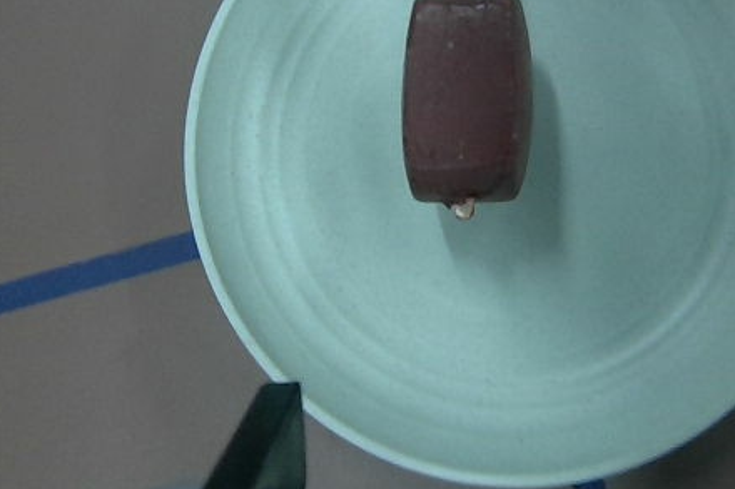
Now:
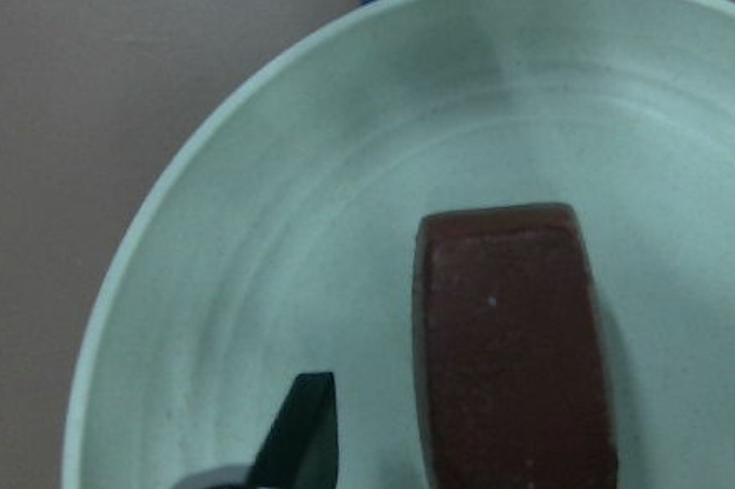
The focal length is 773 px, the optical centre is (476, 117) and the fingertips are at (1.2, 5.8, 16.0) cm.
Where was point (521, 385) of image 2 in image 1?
[462, 97]
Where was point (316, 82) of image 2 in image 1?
out of view
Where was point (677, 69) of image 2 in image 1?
out of view
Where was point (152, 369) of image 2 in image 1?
[242, 86]
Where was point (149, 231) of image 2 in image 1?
out of view
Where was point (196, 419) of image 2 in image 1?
[267, 123]
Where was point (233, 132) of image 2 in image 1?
out of view
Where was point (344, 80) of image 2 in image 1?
out of view
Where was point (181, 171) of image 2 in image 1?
out of view
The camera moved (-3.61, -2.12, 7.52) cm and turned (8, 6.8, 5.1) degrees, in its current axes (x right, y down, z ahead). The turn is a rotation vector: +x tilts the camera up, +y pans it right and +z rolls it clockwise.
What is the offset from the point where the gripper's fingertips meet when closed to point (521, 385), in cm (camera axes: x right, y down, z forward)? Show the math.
In image 1: (462, 97)
Lens distortion: small
Without the rotation = (462, 97) rotated by (-8, -6.8, -5.1) degrees = (372, 211)
Shift in y = 211 - 385 = -174 px
Pixels from centre = 211 - 117 = 94 px
Depth = (focal length * move down - pixels from centre * move ahead) / shift = (773 * (-2.12) - 94 * 7.52) / (-174) = (-1638.76 - 706.88) / (-174) = -2345.64 / (-174) = 13.5 cm
Right of the camera = (x - centre x) * depth / focal length = (521 - 476) * 13.5 / 773 = 0.8 cm
Down from the camera = (y - centre y) * depth / focal length = (385 - 117) * 13.5 / 773 = 4.7 cm
Offset = (right, down, depth) - fingertips = (0.8, 4.7, 13.5) - (1.2, 5.8, 16.0) = (-0.4, -1.1, -2.5) cm
If I closed now, would that point be between the fingertips? maybe
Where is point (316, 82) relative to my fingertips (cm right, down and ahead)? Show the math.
In image 1: out of view, so can't triangulate
Estimated depth ~ 17.6 cm
Right of the camera = (x - centre x) * depth / focal length = (316 - 476) * 17.6 / 773 = -3.6 cm
Down from the camera = (y - centre y) * depth / focal length = (82 - 117) * 17.6 / 773 = -0.8 cm
Offset = (right, down, depth) - fingertips = (-3.6, -0.8, 17.6) - (1.2, 5.8, 16.0) = (-4.8, -6.6, 1.6) cm
If I closed now, would that point be between the fingertips? no
